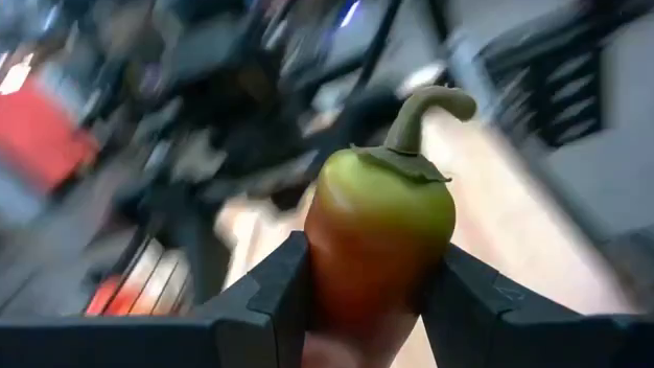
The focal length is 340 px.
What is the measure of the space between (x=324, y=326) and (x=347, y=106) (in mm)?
117

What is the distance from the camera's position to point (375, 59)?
55.4 centimetres

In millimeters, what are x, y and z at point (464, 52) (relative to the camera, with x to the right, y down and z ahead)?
(215, -206, 526)

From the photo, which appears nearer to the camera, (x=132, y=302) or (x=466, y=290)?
(x=466, y=290)

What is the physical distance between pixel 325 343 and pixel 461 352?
39 mm

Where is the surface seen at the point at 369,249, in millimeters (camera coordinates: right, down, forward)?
(10, 16, 80)

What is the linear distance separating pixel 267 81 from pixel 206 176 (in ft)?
0.227

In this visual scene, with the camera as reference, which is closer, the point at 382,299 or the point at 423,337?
the point at 382,299

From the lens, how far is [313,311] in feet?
0.305

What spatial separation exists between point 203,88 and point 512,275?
296 millimetres

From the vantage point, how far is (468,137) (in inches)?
19.19

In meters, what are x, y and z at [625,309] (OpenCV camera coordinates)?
(0.219, 0.093, 0.243)

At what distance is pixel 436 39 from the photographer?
550mm

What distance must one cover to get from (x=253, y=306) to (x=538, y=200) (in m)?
0.373

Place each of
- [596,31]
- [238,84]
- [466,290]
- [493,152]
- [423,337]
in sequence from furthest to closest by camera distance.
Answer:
[596,31] → [493,152] → [423,337] → [238,84] → [466,290]

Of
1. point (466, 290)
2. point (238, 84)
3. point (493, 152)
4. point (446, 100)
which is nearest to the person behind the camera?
point (466, 290)

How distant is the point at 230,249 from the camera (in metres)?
0.208

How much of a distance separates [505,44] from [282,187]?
0.561m

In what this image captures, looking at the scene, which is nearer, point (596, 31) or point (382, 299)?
point (382, 299)

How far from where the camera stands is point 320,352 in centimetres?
9.8

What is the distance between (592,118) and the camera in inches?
23.08

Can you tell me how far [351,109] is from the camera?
0.576ft

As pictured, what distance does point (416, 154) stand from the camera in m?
0.089
